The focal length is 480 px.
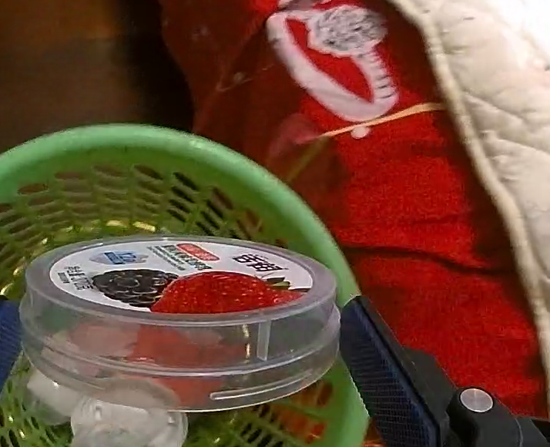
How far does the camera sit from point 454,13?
304 mm

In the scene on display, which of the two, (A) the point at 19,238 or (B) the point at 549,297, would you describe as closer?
(B) the point at 549,297

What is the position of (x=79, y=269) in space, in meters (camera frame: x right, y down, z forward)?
(-0.054, 0.014, 0.125)

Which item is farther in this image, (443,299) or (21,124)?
(21,124)

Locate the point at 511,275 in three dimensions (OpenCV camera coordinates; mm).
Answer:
(148, 35, 269)

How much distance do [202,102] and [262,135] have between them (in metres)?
0.18

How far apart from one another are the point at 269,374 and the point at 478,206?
23.2cm

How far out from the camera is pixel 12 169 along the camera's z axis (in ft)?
0.71

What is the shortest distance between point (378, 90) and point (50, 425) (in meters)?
0.37

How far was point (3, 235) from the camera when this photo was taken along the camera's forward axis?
10.29 inches

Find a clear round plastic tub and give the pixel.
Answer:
(178, 325)

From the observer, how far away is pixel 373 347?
0.10 meters

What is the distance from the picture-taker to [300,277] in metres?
0.13

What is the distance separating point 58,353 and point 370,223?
240mm

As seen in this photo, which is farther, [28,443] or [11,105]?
[11,105]

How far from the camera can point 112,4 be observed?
929mm

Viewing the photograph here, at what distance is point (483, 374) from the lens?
0.25m

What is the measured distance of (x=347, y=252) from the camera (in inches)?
12.44
